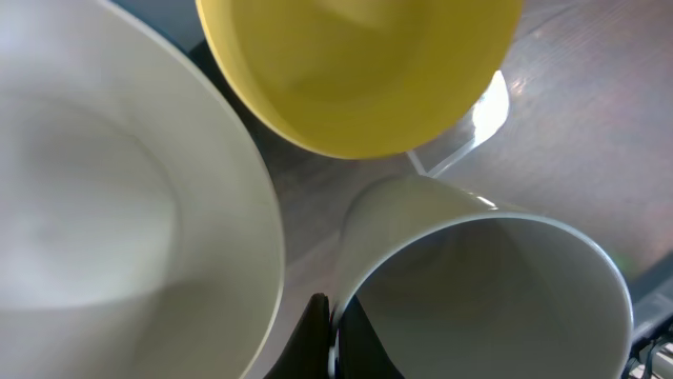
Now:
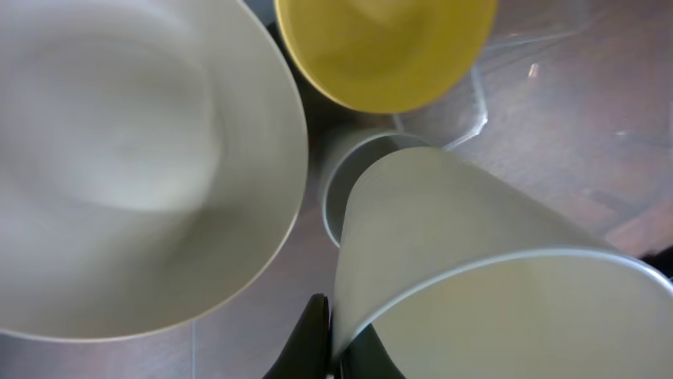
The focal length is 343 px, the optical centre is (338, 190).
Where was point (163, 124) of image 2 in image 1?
[93, 192]
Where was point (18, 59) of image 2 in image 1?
out of view
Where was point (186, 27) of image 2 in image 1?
[87, 64]
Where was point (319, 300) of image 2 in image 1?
on the gripper
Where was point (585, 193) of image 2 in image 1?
[633, 171]
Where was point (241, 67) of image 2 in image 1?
[173, 107]
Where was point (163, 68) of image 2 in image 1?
[74, 122]
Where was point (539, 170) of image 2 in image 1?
[577, 154]
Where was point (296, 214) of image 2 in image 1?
[280, 290]
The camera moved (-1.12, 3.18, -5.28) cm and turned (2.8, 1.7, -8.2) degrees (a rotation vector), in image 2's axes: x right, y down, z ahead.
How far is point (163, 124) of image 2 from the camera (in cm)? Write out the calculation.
Match in image 1: (93, 192)
Lens distortion: small
Corrected for the turn = (93, 192) rotated by (-2.8, -1.7, 8.2) degrees = (79, 172)
Parallax in x = 79 - 163 = -84 px
Pixels from centre = 79 - 338 = -259 px
Depth = (focal length · move right - pixels from centre · move ahead) / parallax = (343 · (-1.12) - (-259) · (-5.28)) / (-84) = (-384.16 - 1367.52) / (-84) = -1751.68 / (-84) = 20.9 cm
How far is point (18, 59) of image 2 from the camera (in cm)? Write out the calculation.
Match in image 1: out of view, so can't triangulate
Estimated depth ≈ 17.2 cm
